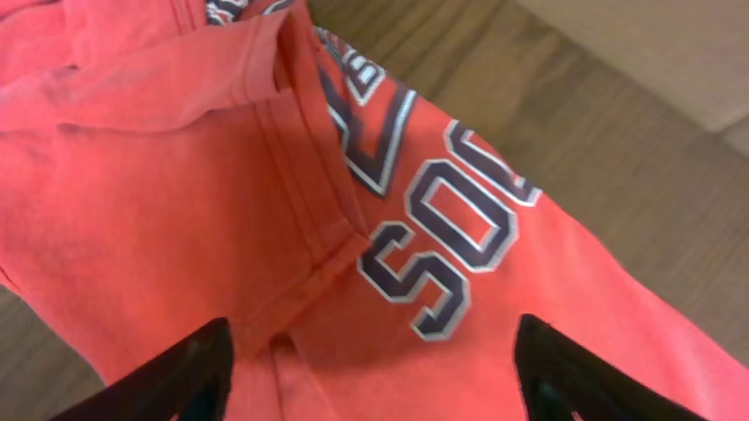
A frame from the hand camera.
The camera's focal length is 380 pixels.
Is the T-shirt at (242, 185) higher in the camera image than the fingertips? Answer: yes
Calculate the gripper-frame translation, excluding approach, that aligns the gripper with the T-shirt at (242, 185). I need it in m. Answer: left 0.055 m, up 0.013 m
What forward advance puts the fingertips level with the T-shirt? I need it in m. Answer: 0.078 m
